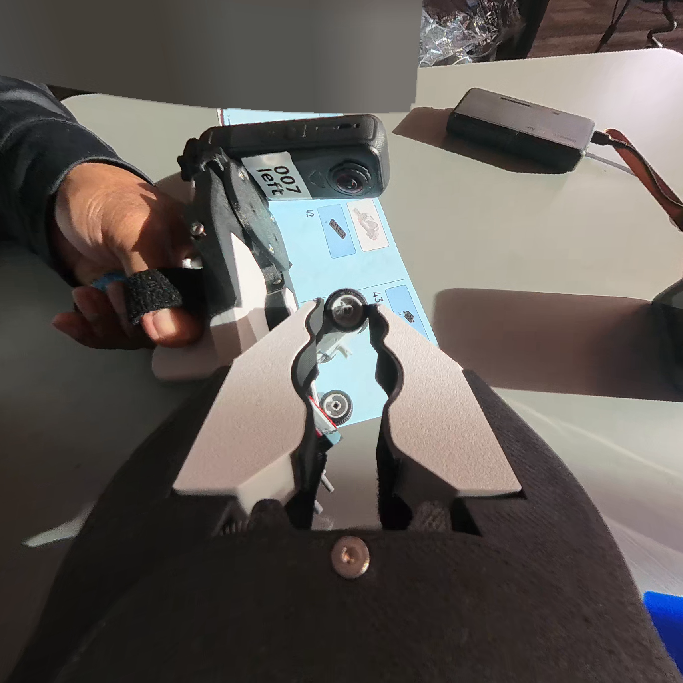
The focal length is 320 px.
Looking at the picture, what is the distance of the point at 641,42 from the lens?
6.868ft

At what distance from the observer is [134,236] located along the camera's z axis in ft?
0.493

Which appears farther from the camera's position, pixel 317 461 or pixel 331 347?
pixel 317 461

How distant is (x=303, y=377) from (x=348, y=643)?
0.068 meters

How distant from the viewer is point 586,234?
0.859 feet

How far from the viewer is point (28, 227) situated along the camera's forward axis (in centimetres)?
18.7

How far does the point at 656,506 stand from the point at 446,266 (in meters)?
0.194

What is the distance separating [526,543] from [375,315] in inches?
3.49

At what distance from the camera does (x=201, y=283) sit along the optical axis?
0.149 m

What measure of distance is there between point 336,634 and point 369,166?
19.2 centimetres

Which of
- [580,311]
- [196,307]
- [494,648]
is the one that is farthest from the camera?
[580,311]

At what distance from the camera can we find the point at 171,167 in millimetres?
315

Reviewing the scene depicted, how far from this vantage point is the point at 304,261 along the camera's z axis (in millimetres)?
257

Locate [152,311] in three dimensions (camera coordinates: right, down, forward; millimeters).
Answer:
(-80, -13, 140)

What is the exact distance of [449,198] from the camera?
0.286m

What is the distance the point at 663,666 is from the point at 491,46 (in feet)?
3.518

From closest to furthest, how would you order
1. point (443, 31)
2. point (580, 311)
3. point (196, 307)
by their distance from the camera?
point (196, 307) < point (580, 311) < point (443, 31)

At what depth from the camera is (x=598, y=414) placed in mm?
198

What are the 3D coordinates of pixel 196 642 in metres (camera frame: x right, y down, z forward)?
(-0.019, 0.039, 0.043)

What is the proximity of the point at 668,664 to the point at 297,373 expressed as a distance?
0.086m

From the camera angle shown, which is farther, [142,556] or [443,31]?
[443,31]

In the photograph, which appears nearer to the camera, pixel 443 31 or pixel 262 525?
pixel 262 525

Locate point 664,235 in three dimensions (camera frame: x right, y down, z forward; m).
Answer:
(0.272, -0.089, 0.259)
